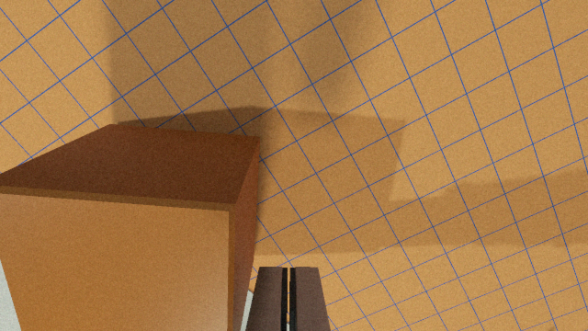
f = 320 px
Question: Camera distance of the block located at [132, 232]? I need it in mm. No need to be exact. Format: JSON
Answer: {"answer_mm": 74}

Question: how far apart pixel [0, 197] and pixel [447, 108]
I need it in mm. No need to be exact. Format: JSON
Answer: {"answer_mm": 134}

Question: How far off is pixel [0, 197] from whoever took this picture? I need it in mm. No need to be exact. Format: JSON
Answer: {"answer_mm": 70}

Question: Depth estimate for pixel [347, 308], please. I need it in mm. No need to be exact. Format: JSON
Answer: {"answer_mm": 156}

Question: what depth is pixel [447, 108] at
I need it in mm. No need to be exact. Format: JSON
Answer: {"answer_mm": 120}

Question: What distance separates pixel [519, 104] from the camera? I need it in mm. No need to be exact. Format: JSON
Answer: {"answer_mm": 120}

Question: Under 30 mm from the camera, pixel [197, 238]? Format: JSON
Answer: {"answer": false}

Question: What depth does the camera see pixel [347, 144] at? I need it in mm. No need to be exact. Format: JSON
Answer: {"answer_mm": 126}

